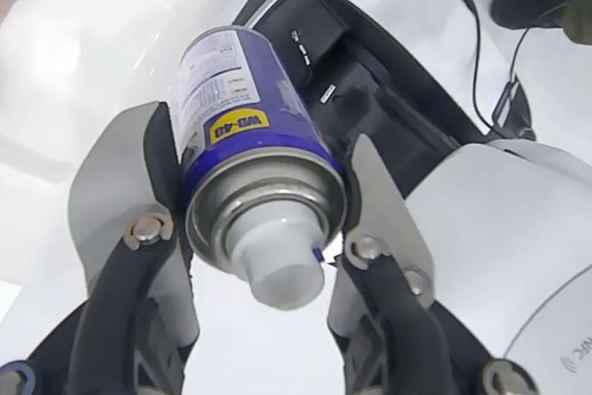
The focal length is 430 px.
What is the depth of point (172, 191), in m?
0.112
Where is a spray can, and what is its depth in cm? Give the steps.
Position in the image: (262, 184)
Edge pixels: (182, 175), (334, 161)
Apparent span = √((334 - 182)² + (175 - 161)²) = 153 px
True span ≈ 4.0 cm
Distance from the camera = focal length × true span / apparent span = 430 × 4.0 / 153 = 11.2 cm
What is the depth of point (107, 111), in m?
0.315
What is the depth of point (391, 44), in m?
0.789
